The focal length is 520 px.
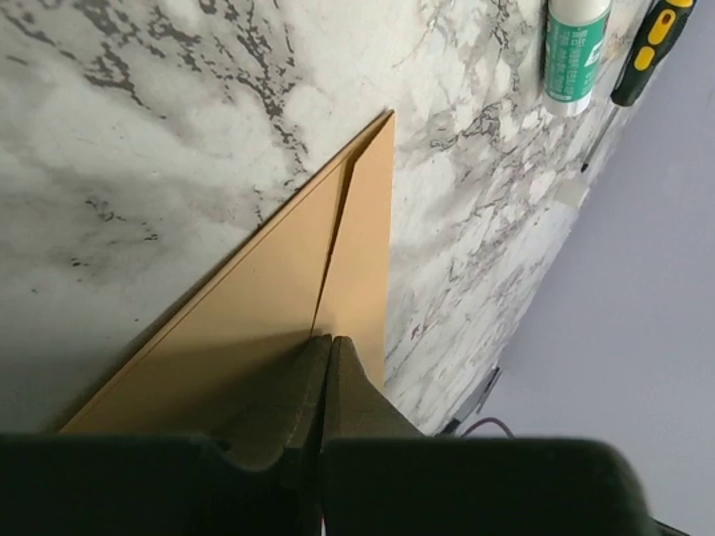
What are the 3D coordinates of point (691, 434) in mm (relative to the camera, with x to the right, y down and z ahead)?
(483, 240, 746)

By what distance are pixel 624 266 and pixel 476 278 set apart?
54.7 centimetres

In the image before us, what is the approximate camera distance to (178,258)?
8.5cm

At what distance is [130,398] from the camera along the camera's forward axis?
90mm

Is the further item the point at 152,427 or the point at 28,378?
the point at 152,427

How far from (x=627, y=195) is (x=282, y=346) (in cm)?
75.2

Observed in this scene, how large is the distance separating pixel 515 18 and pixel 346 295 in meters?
0.10

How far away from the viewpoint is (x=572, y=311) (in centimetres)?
80.2

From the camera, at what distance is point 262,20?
7.5cm

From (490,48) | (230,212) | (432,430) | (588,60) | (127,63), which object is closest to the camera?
(127,63)

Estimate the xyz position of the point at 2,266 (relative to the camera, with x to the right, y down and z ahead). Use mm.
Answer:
(-41, 0, 60)

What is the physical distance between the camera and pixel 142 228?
75 millimetres

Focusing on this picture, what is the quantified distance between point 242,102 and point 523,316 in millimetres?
813

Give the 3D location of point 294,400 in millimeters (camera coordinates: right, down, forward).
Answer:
(-12, 24, 94)

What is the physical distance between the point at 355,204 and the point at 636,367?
30.85 inches

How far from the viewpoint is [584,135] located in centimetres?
40.9

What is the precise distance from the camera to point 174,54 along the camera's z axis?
0.216ft

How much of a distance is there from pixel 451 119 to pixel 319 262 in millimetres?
63

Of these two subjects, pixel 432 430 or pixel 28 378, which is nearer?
pixel 28 378

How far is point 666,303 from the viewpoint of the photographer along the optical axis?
2.443 ft

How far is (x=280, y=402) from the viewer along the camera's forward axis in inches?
3.69

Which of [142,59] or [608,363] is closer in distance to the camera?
[142,59]

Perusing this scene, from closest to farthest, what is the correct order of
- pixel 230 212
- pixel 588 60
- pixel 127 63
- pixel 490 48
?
pixel 127 63, pixel 230 212, pixel 490 48, pixel 588 60
